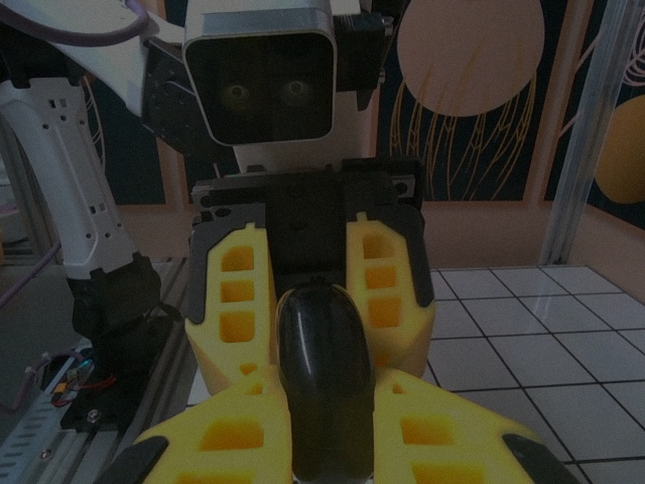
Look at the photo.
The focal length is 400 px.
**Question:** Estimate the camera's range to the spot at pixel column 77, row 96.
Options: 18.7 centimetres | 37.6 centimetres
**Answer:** 37.6 centimetres

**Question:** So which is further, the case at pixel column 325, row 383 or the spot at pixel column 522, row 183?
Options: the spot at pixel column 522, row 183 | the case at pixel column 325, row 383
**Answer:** the spot at pixel column 522, row 183

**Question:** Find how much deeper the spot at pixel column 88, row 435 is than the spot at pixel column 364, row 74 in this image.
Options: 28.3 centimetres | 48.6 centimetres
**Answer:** 28.3 centimetres

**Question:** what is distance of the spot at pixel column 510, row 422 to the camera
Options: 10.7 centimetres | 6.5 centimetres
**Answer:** 6.5 centimetres

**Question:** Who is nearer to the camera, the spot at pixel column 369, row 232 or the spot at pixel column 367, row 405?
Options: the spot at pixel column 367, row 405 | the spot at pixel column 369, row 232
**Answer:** the spot at pixel column 367, row 405

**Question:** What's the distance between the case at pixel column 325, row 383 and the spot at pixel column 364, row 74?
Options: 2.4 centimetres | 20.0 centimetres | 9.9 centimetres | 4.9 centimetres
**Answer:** 9.9 centimetres

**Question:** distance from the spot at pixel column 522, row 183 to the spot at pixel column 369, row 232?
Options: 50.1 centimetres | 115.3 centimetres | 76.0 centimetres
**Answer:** 76.0 centimetres

